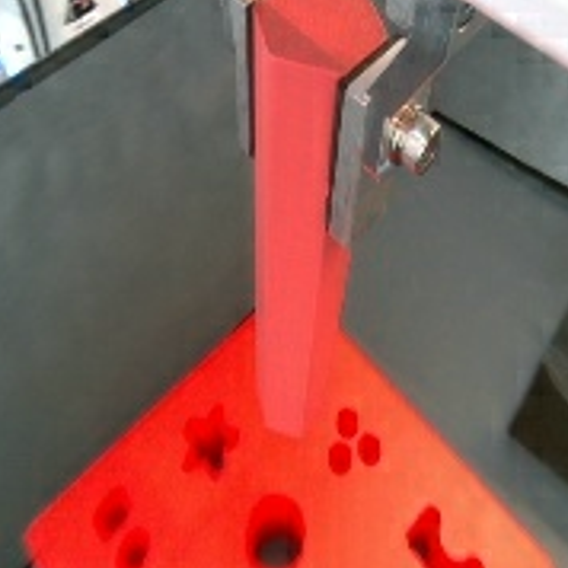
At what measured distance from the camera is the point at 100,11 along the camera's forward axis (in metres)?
0.527

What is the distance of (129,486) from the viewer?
32.4 centimetres

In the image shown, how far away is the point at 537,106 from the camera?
51.8 centimetres

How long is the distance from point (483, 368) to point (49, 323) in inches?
13.39

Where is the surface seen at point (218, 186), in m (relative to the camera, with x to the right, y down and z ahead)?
(-0.056, -0.063, 0.426)

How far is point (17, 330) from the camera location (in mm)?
342

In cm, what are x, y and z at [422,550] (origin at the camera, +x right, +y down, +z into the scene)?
(8.9, 12.8, 32.2)

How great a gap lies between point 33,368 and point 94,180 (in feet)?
0.364

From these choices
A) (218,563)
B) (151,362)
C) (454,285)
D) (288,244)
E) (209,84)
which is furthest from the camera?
(454,285)

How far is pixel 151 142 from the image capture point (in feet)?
1.301

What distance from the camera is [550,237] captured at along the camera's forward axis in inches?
19.12

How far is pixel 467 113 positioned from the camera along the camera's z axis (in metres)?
0.555

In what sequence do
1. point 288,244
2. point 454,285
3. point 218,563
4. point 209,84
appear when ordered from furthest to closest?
point 454,285
point 209,84
point 218,563
point 288,244

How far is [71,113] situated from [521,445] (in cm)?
38.7

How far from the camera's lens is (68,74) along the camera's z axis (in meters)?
0.364

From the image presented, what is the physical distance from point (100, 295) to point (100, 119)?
0.329 feet

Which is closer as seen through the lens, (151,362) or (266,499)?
(266,499)

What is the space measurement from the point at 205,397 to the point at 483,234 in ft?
0.986

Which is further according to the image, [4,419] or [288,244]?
[4,419]

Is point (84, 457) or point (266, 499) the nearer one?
point (266, 499)

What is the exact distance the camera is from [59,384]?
13.99 inches

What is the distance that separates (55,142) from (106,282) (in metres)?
0.085

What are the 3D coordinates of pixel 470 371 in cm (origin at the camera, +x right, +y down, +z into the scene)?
(15.4, 5.4, 41.5)
